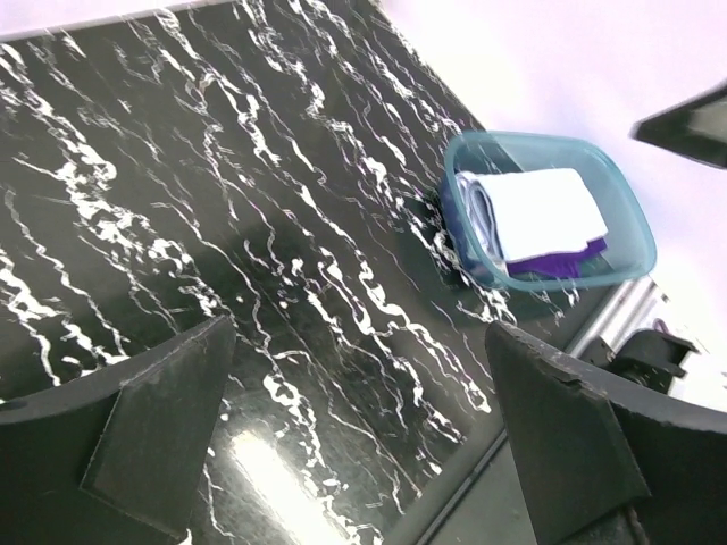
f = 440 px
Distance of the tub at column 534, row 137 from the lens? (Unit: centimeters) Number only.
73.4
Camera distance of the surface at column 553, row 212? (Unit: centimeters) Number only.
64.9
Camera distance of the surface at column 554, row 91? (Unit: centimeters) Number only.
74.7
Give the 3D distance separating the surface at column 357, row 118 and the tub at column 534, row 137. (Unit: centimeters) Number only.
30.0
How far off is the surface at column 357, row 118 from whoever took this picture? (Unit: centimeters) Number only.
67.4
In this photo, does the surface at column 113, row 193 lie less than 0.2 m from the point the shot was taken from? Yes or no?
no
